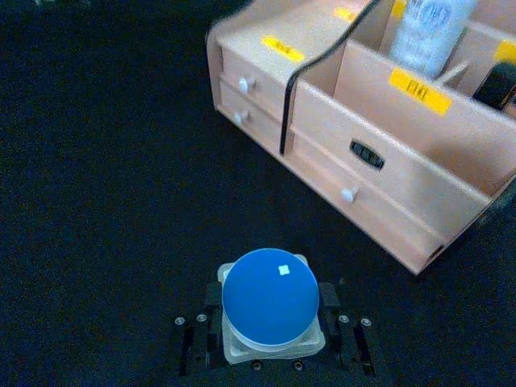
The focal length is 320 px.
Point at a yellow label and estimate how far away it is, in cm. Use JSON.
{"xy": [407, 84], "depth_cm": 24.2}
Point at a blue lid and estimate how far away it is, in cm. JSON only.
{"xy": [269, 289], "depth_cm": 15.0}
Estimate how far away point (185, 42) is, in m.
0.461
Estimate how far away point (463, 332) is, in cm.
22.7
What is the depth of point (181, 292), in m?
0.243
